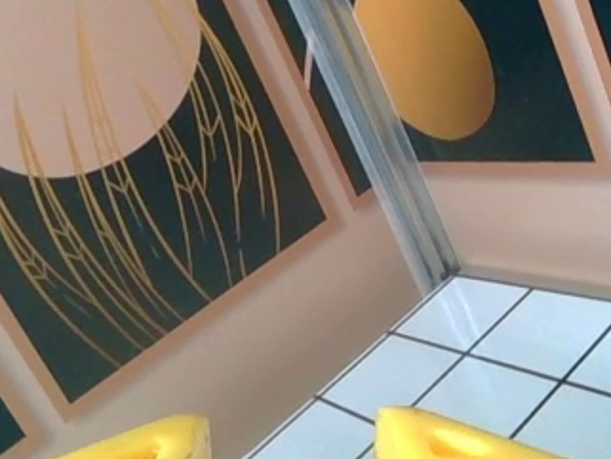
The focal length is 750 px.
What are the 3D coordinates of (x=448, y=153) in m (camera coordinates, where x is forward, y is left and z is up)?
(0.759, -0.143, 0.077)

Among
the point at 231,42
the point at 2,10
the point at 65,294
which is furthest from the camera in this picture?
the point at 231,42

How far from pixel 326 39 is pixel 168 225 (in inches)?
9.71

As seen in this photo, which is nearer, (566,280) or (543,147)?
(543,147)

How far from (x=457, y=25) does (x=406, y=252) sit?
28.0 centimetres

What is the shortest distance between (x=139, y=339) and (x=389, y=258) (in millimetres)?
292

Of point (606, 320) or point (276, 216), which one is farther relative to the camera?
point (276, 216)

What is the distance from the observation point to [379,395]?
0.672 m

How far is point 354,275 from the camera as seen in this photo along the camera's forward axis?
0.811 meters

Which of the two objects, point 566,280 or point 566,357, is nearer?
point 566,357

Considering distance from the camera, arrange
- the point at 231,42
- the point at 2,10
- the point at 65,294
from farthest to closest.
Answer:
the point at 231,42 → the point at 65,294 → the point at 2,10

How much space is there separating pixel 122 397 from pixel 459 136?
1.304ft

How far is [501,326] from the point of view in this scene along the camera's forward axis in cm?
68.2

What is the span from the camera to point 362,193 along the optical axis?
0.810 metres

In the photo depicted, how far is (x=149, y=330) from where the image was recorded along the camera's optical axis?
2.266 ft

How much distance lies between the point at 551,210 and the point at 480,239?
0.114 m

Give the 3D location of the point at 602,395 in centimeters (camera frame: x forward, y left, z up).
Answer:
(55.4, -21.3, -11.8)

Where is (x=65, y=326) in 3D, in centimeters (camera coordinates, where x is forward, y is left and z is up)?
(64.9, 20.7, -8.3)

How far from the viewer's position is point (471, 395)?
616 mm

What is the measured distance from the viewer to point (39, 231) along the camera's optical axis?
0.631 m

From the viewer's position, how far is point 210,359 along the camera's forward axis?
724 millimetres

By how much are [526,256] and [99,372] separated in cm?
42.1

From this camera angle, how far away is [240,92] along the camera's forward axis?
2.375 ft
